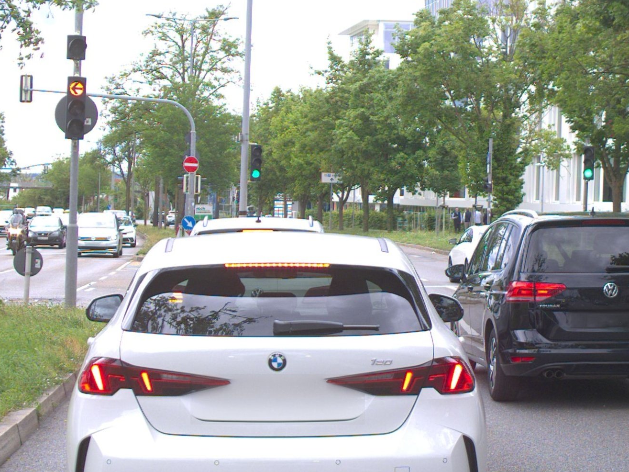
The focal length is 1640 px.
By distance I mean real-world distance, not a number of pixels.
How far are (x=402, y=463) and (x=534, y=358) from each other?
658 centimetres

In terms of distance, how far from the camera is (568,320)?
12.7 metres

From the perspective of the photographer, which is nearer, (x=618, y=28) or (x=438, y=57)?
(x=618, y=28)

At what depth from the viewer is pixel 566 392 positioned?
42.9ft

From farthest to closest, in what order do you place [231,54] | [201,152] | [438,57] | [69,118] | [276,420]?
[231,54] > [438,57] > [201,152] > [69,118] > [276,420]

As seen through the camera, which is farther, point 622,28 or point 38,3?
point 622,28

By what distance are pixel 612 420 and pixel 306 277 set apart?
6785 mm

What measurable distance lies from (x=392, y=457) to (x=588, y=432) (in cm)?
600

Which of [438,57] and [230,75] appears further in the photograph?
[230,75]

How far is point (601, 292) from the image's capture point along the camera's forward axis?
12682 mm

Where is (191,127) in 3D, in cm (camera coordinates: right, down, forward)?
(-494, -433, 6602)

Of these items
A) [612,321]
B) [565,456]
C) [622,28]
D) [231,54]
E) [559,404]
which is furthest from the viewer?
[231,54]

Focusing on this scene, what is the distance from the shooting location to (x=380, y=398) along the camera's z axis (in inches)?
255

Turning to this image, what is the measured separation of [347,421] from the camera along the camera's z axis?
6599mm

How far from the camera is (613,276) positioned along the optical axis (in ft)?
41.7

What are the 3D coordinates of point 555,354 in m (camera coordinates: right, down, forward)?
(1.87, 0.91, 12.73)

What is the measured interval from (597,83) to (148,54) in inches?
1735

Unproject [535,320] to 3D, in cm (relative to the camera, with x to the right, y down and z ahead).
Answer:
(172, 66, 1283)

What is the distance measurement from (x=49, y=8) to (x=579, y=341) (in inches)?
263

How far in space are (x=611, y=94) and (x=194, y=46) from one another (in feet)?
134

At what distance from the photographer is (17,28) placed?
1530 centimetres

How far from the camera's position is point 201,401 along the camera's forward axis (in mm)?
6462

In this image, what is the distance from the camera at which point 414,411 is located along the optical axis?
6.57 m
